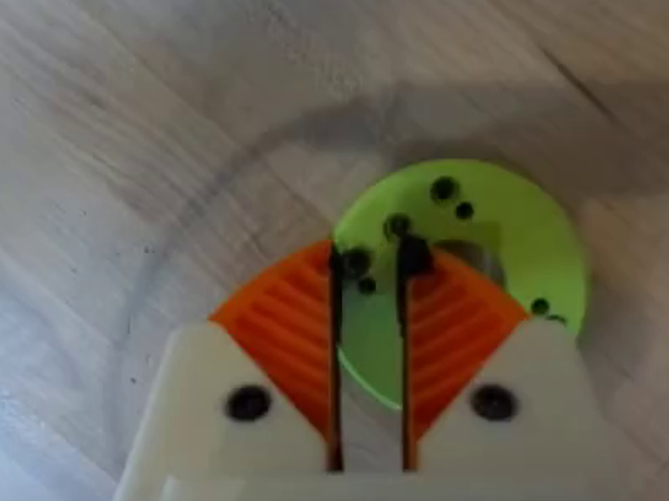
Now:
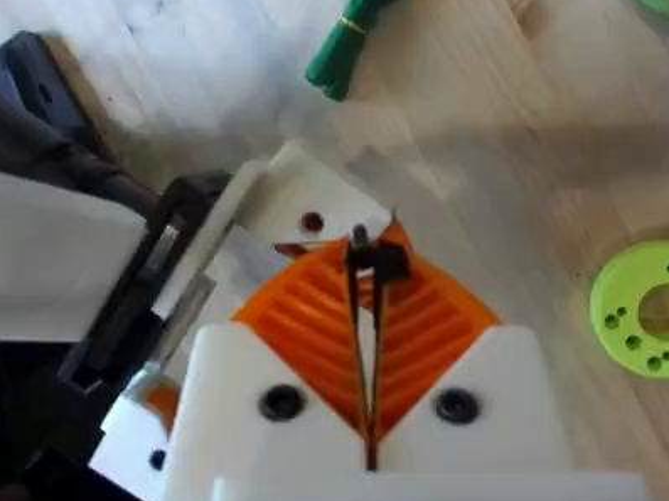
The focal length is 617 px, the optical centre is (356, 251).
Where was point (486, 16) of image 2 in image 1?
out of view
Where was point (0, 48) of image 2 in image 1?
out of view
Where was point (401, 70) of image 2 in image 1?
out of view
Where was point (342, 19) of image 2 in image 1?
out of view
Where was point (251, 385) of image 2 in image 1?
on the gripper
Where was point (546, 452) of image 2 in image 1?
on the gripper
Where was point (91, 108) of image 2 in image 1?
out of view
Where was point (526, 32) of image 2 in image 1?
out of view
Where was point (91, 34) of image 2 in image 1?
out of view
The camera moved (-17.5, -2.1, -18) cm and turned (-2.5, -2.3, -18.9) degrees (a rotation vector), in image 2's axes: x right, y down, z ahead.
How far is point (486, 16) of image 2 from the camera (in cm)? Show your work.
In image 1: out of view, so can't triangulate
Depth by eye ≈ 40.4 cm
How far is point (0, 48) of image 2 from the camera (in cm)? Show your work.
In image 1: out of view, so can't triangulate
Depth by eye ≈ 44.9 cm
